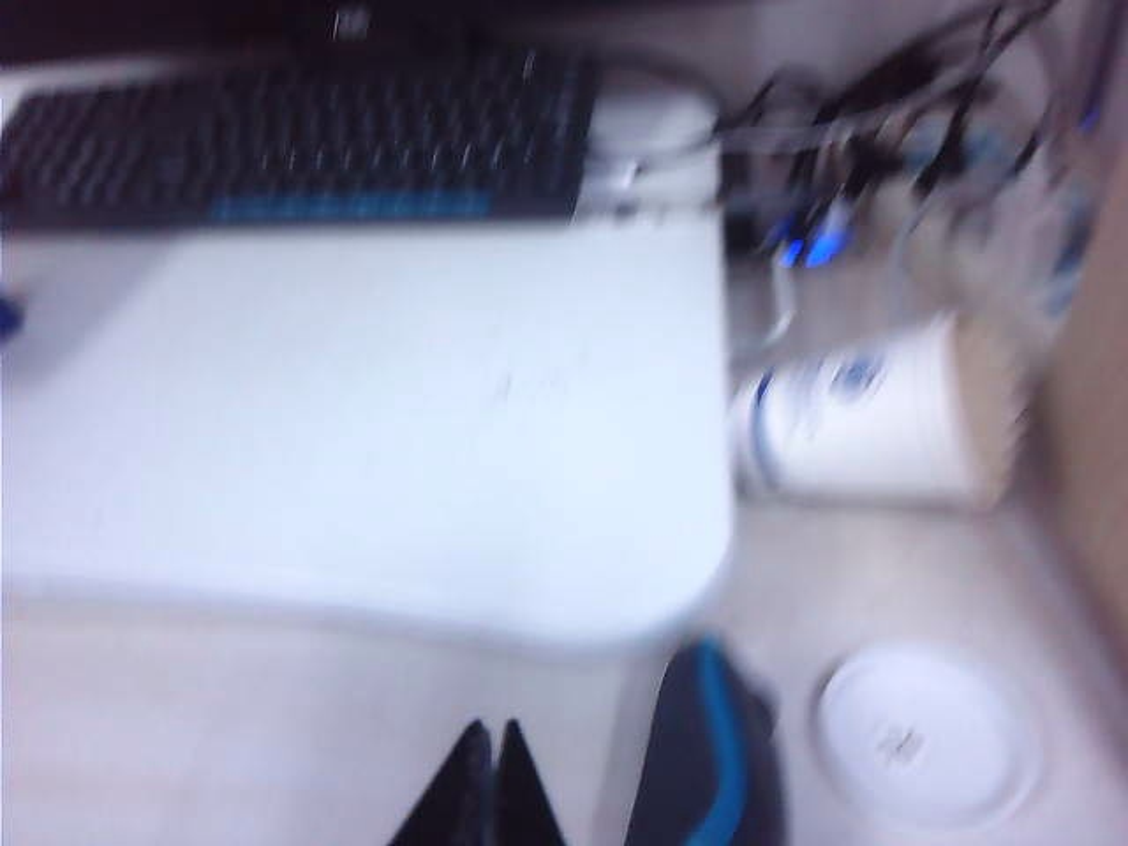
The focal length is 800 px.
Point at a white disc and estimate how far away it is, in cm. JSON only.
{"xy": [924, 712], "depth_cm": 28.9}
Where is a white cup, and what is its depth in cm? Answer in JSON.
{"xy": [866, 423], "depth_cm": 30.8}
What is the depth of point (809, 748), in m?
0.286
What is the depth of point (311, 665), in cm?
33.2
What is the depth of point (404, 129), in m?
0.497
